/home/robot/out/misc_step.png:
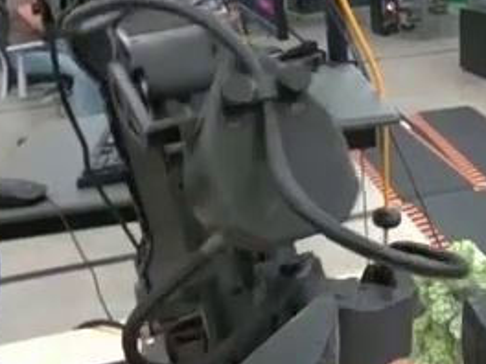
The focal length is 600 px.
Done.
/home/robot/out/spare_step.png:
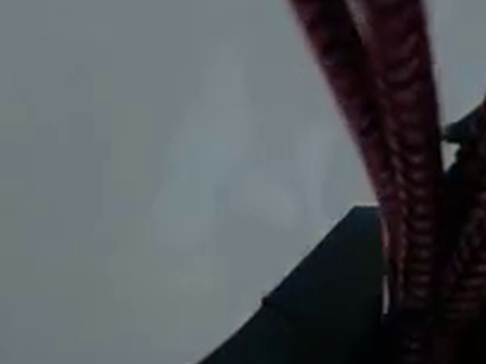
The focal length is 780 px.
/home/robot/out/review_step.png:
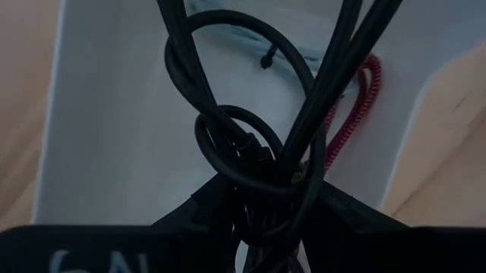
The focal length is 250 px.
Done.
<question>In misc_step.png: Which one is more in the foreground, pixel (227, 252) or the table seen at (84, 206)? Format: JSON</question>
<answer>{"estimate": "pixel (227, 252)"}</answer>
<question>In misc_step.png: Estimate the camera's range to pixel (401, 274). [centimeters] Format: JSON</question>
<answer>{"estimate_cm": 28.3}</answer>
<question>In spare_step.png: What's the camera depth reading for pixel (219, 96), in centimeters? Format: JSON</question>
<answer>{"estimate_cm": 15.2}</answer>
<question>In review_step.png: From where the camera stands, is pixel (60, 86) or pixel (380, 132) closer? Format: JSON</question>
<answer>{"estimate": "pixel (60, 86)"}</answer>
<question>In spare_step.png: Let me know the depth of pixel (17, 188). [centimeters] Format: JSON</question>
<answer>{"estimate_cm": 16.5}</answer>
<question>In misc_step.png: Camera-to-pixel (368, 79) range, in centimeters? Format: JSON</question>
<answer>{"estimate_cm": 131.3}</answer>
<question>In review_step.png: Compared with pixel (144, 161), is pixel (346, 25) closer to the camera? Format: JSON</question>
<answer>{"estimate": true}</answer>
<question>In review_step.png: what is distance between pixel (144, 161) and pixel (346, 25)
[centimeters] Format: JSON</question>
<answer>{"estimate_cm": 13.5}</answer>
